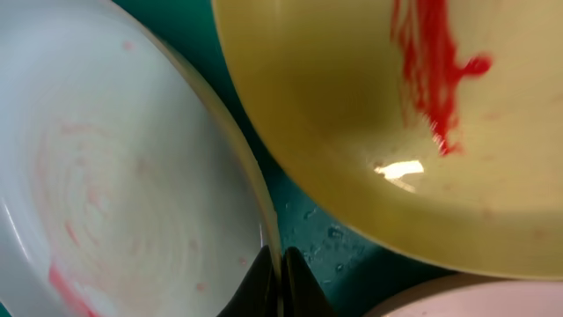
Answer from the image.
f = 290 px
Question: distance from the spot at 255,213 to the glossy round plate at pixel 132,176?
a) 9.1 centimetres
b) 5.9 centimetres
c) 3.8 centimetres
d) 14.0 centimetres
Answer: b) 5.9 centimetres

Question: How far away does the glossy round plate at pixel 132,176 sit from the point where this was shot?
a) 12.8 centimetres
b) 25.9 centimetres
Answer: a) 12.8 centimetres

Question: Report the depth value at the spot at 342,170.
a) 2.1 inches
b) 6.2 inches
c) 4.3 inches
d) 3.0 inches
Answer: c) 4.3 inches

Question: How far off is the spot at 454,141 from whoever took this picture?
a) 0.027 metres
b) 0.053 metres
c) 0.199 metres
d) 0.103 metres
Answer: d) 0.103 metres

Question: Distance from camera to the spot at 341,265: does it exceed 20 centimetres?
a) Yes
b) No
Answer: b) No

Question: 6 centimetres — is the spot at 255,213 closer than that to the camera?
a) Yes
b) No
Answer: b) No

